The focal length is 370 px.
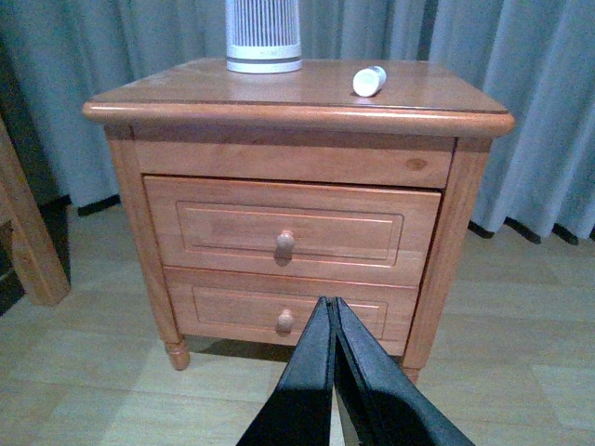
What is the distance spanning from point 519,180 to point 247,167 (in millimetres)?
886

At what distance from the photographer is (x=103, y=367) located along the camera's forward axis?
706mm

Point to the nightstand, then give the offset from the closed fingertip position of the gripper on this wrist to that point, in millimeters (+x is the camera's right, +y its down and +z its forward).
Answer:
(297,116), offset (-8, -143, 301)

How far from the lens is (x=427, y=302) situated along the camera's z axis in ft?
1.74

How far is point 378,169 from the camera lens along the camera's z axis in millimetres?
435

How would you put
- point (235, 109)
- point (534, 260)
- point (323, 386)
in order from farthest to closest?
point (534, 260)
point (235, 109)
point (323, 386)

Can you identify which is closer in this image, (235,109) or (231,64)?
(235,109)

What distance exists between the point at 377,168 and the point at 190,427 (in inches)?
20.24

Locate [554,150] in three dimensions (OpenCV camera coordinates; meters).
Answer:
(0.674, -0.203, 0.962)

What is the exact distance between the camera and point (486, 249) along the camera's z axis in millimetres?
1030

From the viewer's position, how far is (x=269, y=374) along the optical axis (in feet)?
2.26

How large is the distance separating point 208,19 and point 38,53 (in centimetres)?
47.6

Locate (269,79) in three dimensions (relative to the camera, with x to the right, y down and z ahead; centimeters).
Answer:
(-4.2, -21.6, 53.9)

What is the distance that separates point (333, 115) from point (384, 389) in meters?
0.36

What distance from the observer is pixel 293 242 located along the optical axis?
19.48 inches

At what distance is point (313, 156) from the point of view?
435 mm

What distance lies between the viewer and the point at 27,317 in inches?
32.15

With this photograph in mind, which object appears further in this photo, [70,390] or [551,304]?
[551,304]
